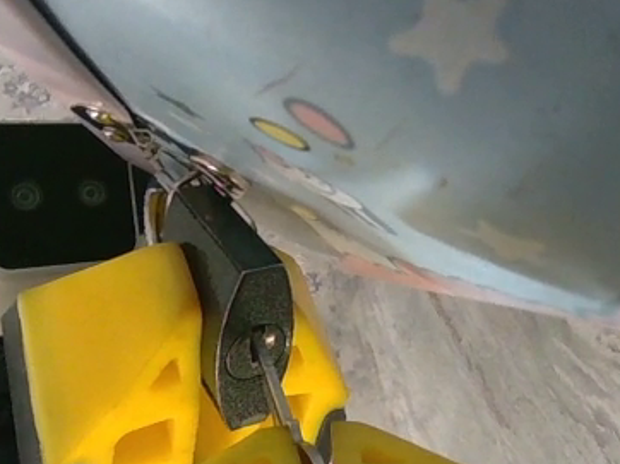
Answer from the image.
What's the as-the-crow-flies distance from point (461, 386) to point (105, 396), in centimeters?
25.8 cm
Tell me: point (617, 345) or point (295, 331), which is nearer the camera?
point (295, 331)
Compared to point (307, 379), how much farther from the lens is point (461, 386), in centimeters?
20.9 cm
what's the real distance point (617, 345) to point (304, 367)
(Unit: centimeters)
11.2 cm
What's the z-distance of point (233, 425) from the camera, in centimeters?
11.3 cm
